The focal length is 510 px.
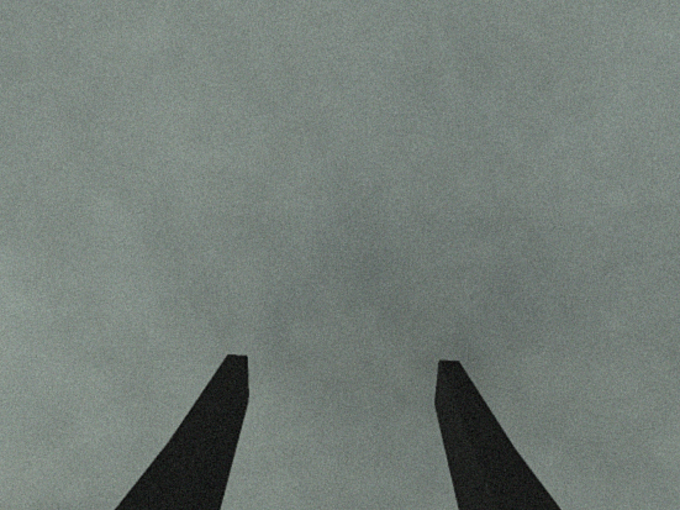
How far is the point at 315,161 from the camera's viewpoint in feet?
0.346

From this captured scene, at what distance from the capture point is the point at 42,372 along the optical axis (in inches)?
5.27

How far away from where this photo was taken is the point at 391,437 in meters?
0.122

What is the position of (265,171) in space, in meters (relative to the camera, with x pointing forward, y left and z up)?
(0.108, 0.016, 0.018)

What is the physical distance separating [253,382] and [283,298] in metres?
0.023

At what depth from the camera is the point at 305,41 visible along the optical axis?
9.9 cm

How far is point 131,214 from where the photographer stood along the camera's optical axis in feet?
0.381

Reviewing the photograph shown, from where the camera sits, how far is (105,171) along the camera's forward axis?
11.4cm

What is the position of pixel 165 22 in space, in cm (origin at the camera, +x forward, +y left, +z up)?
(10.2, 3.5, 4.6)

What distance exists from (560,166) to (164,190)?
0.271 ft

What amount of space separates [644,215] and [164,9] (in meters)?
0.102

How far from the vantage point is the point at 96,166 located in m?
0.114

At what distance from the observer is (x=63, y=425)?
0.138 meters

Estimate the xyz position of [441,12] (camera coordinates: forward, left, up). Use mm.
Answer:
(93, -19, 45)

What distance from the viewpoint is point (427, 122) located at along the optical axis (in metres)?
0.099

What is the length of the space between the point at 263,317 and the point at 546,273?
62 mm
